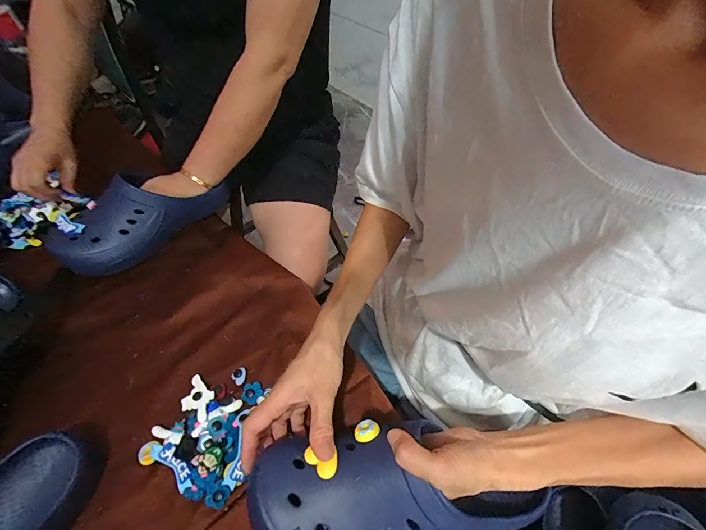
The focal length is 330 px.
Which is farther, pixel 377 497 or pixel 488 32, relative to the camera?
pixel 377 497

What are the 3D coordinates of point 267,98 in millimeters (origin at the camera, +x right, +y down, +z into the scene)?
(-135, -263, 523)

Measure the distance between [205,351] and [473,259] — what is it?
1.197 feet

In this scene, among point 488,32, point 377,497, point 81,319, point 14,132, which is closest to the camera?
point 488,32

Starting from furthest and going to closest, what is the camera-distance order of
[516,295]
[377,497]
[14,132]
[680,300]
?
[14,132] > [377,497] > [516,295] > [680,300]

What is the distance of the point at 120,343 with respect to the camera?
0.454 m

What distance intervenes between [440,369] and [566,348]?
0.210 metres

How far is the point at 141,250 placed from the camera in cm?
52.5

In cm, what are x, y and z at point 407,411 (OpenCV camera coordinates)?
(8.2, 22.0, 49.9)

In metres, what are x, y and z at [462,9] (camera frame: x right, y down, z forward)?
(0.070, -0.163, 0.213)

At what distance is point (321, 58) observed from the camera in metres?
0.669

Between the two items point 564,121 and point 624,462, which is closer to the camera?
point 564,121

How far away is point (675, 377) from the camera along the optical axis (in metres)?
0.201

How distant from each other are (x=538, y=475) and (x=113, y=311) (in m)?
0.551

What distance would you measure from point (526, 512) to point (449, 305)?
200 millimetres

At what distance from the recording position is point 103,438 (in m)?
0.387

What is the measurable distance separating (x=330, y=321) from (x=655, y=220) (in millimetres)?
262

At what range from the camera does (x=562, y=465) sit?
0.899 feet

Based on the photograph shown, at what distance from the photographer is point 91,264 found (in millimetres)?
499

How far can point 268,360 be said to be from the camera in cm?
43.2

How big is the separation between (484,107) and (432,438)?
284 mm

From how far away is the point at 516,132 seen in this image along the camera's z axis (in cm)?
19.8

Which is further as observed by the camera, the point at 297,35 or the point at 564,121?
the point at 297,35
